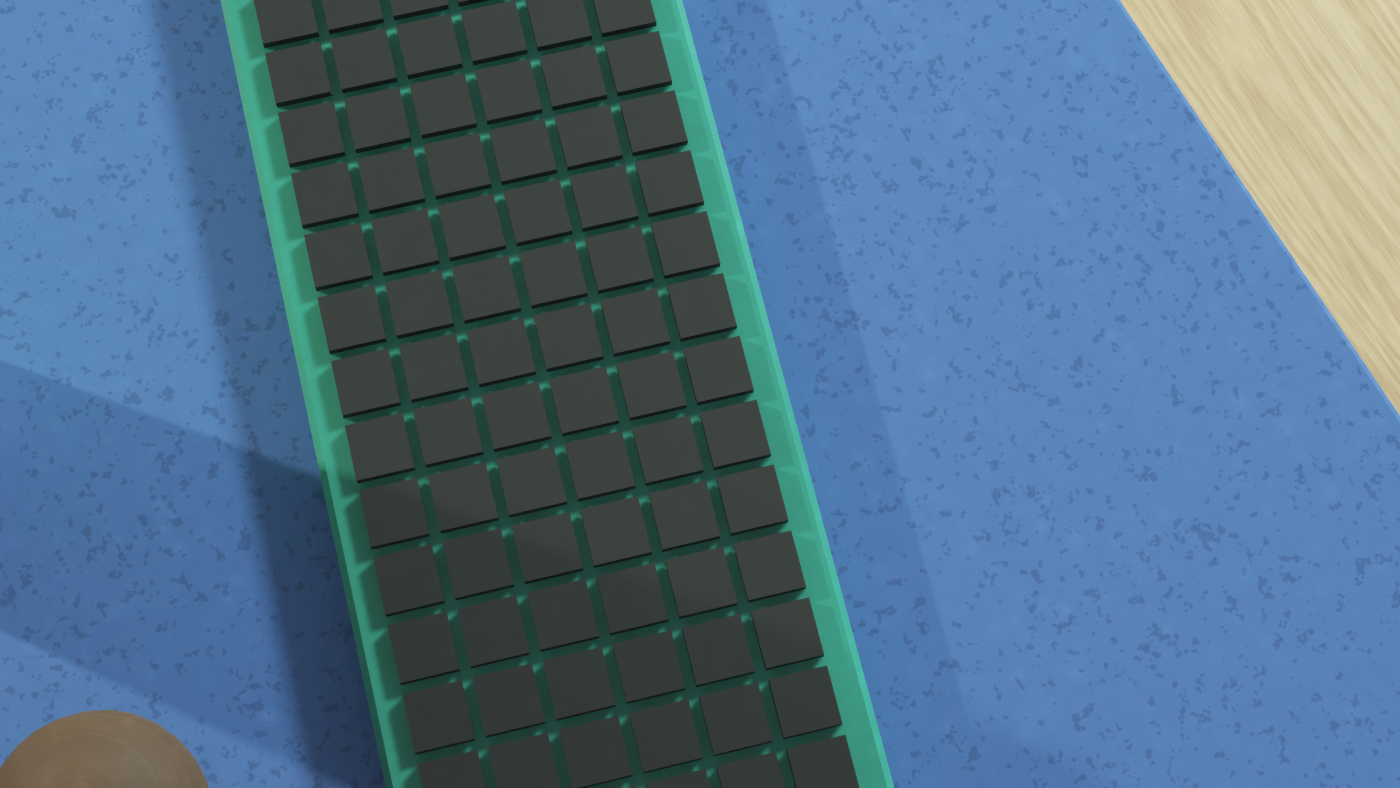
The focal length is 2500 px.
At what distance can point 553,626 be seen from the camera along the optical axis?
0.66 meters

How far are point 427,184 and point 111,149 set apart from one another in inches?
3.74

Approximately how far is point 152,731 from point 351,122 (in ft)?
0.60

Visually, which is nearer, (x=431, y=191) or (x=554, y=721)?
(x=554, y=721)

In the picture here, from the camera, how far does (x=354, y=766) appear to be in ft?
2.19

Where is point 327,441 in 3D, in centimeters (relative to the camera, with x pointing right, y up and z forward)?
(-10.2, -1.3, 68.1)

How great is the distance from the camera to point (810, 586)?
67.2 centimetres

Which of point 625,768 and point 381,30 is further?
point 381,30

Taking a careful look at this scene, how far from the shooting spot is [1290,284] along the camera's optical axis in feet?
2.35

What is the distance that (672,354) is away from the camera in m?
0.69

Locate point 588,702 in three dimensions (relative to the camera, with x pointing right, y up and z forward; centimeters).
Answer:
(-2.9, -8.1, 65.9)

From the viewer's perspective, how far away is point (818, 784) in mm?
653

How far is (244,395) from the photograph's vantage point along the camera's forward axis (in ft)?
2.29

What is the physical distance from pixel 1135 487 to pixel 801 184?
129mm

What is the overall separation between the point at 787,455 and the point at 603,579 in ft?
0.20

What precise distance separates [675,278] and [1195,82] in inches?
35.61

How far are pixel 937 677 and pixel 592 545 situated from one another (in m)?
0.10

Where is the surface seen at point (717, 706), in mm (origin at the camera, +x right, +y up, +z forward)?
(5, -83, 659)

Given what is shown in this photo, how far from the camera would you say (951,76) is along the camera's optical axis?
73.3 centimetres

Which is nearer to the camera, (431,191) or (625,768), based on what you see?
(625,768)

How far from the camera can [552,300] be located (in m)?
0.69
